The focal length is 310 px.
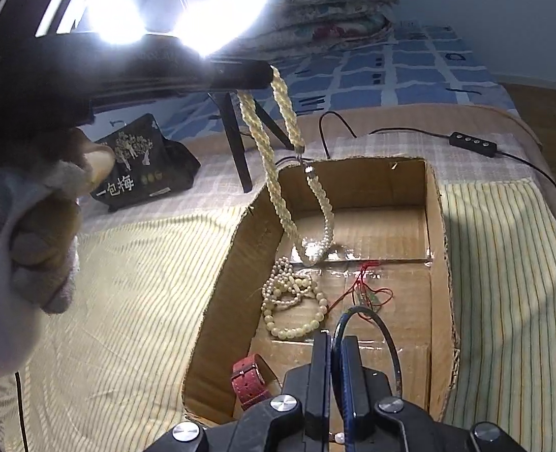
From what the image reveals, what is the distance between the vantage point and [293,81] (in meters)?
0.844

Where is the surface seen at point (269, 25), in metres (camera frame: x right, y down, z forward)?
(-0.063, -0.744, 0.987)

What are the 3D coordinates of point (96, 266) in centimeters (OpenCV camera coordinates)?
(-31.2, 5.8, 46.6)

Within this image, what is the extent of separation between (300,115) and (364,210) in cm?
33.2

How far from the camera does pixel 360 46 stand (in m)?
0.969

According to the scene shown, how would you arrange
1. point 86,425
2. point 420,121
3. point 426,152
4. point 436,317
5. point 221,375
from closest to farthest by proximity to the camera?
point 436,317, point 221,375, point 86,425, point 426,152, point 420,121

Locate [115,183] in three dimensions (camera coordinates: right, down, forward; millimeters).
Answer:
(-316, -87, 541)

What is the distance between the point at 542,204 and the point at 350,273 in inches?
9.12

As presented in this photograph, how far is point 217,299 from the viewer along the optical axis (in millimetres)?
247

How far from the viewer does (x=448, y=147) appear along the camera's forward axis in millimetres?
384

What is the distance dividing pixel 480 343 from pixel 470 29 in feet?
5.258

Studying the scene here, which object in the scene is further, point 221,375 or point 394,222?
point 394,222

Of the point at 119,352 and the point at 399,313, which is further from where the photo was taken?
the point at 119,352

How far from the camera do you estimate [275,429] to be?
0.206ft

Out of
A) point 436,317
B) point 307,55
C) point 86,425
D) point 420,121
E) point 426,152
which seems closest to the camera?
point 436,317

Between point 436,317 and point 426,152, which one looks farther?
point 426,152

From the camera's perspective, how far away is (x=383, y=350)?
0.711 feet

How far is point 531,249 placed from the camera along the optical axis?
0.223m

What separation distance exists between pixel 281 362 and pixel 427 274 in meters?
0.149

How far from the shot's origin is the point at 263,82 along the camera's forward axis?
17.1 cm

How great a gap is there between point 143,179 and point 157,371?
35.4 centimetres

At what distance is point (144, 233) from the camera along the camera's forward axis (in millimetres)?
472

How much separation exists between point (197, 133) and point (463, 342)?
72.1cm
